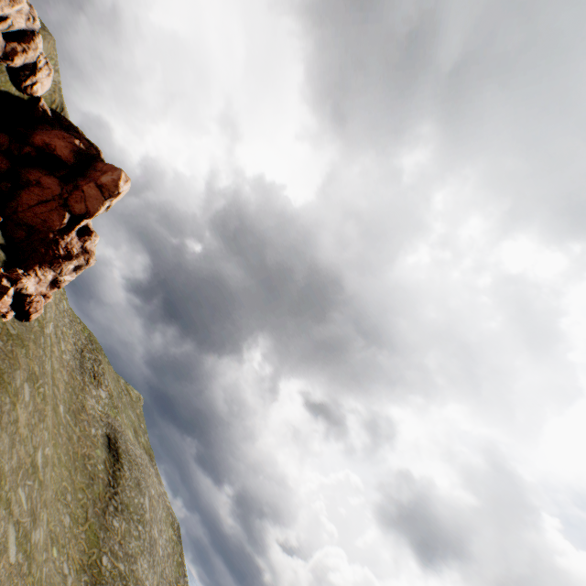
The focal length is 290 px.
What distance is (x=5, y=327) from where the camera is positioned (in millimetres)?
15281

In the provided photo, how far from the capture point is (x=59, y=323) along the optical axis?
3291 cm

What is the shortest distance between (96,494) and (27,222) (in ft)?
75.7

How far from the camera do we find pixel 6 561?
39.7ft

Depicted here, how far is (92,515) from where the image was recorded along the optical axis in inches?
926

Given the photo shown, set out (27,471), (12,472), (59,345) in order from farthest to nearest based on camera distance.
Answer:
1. (59,345)
2. (27,471)
3. (12,472)

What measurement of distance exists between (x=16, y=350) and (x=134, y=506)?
78.6ft

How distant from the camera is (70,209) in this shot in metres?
19.7

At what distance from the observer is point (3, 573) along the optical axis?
11.8 meters

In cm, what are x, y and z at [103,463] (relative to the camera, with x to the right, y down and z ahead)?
(-1884, 1693, 2905)

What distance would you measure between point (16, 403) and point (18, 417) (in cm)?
69

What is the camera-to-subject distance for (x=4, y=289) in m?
15.2

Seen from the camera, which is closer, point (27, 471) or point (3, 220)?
point (27, 471)

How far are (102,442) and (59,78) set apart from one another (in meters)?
33.3

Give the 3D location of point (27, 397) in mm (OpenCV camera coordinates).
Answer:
(-14228, 5627, 15727)

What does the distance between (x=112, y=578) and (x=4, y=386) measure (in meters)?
18.5

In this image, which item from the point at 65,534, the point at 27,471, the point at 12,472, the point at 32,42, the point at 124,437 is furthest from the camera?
the point at 124,437

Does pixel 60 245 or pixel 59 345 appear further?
pixel 59 345

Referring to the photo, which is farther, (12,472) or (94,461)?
(94,461)

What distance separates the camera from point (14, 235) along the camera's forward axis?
18.2 meters

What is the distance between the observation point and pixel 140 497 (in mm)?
31484

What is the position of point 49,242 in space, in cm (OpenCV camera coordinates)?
(-1637, -342, 1973)

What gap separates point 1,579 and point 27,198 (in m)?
19.1
